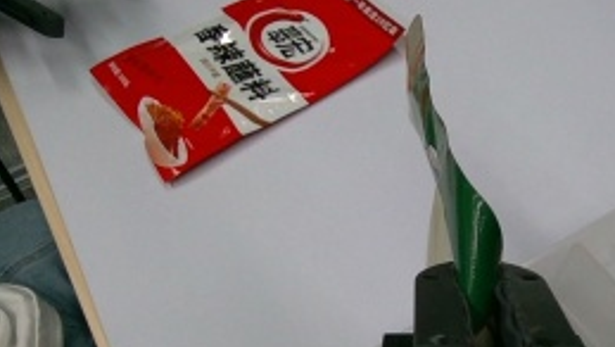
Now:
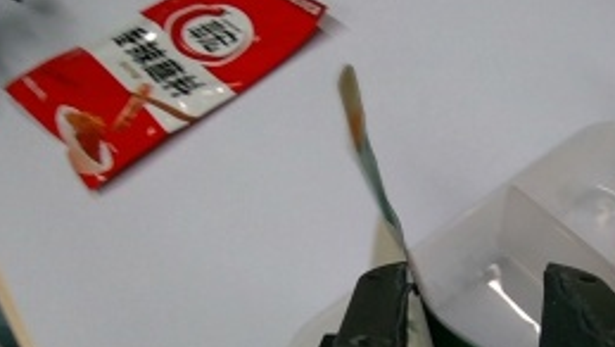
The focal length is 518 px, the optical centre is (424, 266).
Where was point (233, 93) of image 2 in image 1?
[306, 103]
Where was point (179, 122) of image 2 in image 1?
[253, 125]
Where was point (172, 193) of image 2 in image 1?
[241, 195]
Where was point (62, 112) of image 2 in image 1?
[144, 103]
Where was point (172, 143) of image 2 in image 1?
[244, 146]
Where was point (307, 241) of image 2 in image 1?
[367, 259]
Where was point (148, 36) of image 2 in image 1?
[228, 35]
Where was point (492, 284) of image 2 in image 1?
hidden
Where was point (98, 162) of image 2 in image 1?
[174, 156]
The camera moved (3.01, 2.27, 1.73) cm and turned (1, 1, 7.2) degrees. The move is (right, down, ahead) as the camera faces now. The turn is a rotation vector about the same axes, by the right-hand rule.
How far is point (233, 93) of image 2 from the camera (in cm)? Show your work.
Same point in image 1: (306, 103)
Lens distortion: small
With the camera's turn undone = (306, 103) rotated by (-1, -1, -7.2) degrees = (278, 129)
Disparity in x = 278 − 233 = 45 px
Pixels from centre = 278 − 424 = -146 px
Depth = (focal length × move right − pixels from centre × move ahead) ÷ disparity = (518 × 3.01 − (-146) × 1.73) ÷ 45 = (1559.18 − (-252.58)) ÷ 45 = 1811.76 ÷ 45 = 40.3 cm
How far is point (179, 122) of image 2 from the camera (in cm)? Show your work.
Same point in image 1: (253, 125)
Lens distortion: small
With the camera's turn undone = (253, 125) rotated by (-1, -1, -7.2) degrees = (228, 157)
Disparity in x = 228 − 179 = 49 px
Pixels from centre = 228 − 424 = -196 px
Depth = (focal length × move right − pixels from centre × move ahead) ÷ disparity = (518 × 3.01 − (-196) × 1.73) ÷ 49 = (1559.18 − (-339.08)) ÷ 49 = 1898.26 ÷ 49 = 38.7 cm
